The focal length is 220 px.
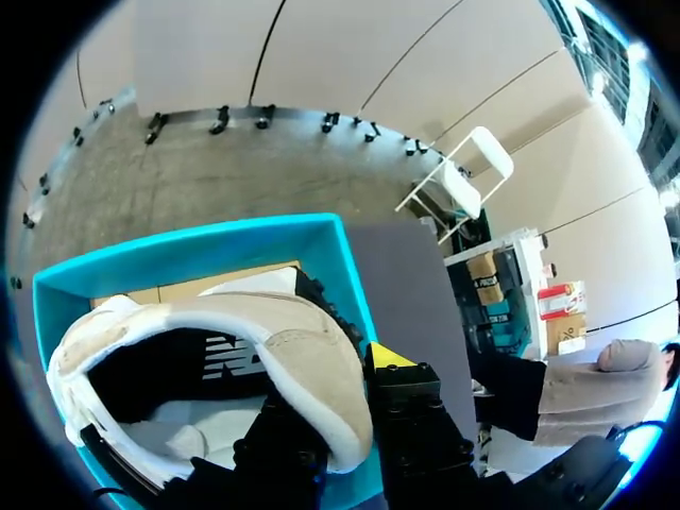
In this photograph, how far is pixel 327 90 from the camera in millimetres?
1192

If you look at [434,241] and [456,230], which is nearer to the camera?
[434,241]

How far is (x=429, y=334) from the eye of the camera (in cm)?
41.1

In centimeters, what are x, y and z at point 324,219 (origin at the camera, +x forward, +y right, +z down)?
(20.0, -2.8, -3.8)

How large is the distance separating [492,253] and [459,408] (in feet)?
3.14

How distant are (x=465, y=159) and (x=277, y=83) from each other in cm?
190.2

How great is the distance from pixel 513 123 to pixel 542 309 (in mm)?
1684

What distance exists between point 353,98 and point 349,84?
0.479 ft

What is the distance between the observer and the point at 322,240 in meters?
0.23

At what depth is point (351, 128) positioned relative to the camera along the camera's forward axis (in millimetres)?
1619

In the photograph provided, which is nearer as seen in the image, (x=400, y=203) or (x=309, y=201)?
(x=309, y=201)

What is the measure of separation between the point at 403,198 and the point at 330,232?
5.113 ft

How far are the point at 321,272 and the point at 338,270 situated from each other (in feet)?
0.14

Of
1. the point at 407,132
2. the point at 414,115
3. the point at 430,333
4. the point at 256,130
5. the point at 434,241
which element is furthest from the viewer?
the point at 407,132

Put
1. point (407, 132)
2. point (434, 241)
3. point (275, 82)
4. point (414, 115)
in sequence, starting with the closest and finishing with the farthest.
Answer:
1. point (434, 241)
2. point (275, 82)
3. point (414, 115)
4. point (407, 132)

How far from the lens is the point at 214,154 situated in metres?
1.03

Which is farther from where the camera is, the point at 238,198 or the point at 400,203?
the point at 400,203

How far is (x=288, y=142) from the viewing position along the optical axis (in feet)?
4.26

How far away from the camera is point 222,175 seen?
103.6cm

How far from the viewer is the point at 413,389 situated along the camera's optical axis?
7.5 cm

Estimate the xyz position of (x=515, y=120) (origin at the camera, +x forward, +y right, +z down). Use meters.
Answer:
(1.337, 1.471, -1.288)

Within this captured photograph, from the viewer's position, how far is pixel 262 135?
122.5 cm

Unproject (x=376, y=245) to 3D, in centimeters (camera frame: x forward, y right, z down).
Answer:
(40.5, 4.0, -2.8)
